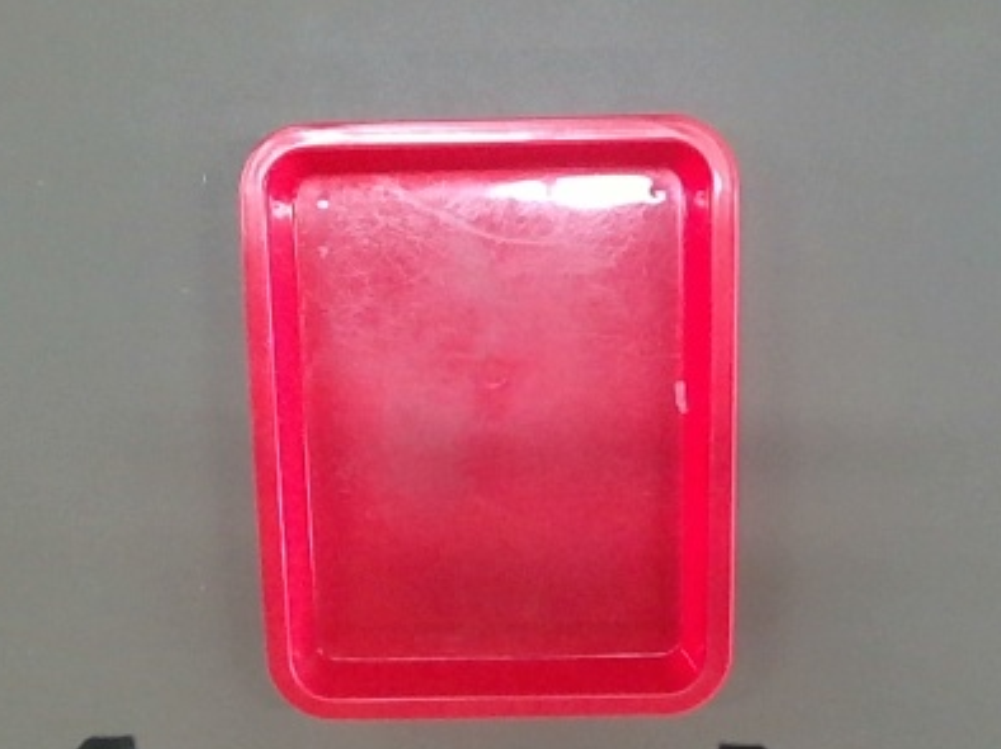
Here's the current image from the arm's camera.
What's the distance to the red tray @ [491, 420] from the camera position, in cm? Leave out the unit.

57.1

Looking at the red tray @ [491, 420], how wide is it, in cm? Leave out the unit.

26.9

